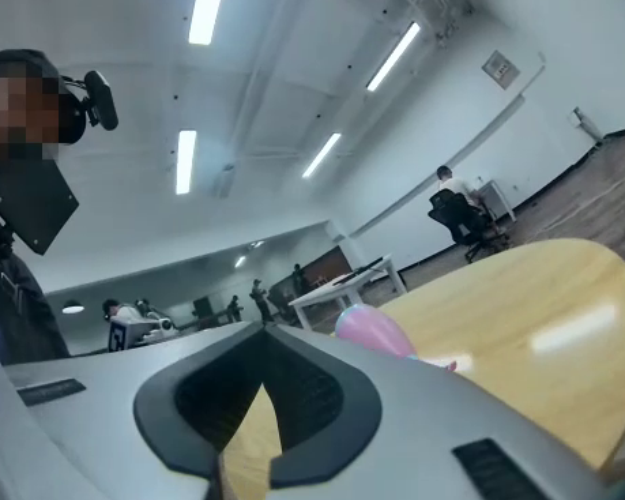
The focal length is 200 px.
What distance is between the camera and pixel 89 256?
2.83m

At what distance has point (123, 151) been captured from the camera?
2419 mm

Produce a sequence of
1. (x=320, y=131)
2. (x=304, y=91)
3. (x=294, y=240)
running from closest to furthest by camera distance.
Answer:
1. (x=304, y=91)
2. (x=320, y=131)
3. (x=294, y=240)

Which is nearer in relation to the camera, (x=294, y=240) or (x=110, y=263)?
(x=110, y=263)

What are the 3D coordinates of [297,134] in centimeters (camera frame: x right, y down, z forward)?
(-27.2, -275.9, 445.9)

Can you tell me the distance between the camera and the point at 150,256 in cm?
372.1

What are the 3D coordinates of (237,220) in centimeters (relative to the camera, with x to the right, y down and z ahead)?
(-202.7, -79.7, 530.1)

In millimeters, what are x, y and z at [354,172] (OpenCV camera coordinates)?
(1317, -2265, 5930)

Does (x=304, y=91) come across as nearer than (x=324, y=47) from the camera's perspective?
No

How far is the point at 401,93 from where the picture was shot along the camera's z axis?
4.19 metres

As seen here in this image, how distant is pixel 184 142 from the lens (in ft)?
7.34

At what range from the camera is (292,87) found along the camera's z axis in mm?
3160

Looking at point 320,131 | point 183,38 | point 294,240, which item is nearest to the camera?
point 183,38

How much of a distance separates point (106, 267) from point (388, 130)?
7.50m

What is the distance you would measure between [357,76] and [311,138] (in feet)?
6.05

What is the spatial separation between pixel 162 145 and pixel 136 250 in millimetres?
2440

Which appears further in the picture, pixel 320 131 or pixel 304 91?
pixel 320 131

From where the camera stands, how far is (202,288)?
5589 millimetres

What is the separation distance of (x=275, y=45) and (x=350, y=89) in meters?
2.05

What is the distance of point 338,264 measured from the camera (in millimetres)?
7465

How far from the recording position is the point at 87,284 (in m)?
2.75

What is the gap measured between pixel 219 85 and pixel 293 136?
2.25 metres

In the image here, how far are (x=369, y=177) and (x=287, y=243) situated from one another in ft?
11.73
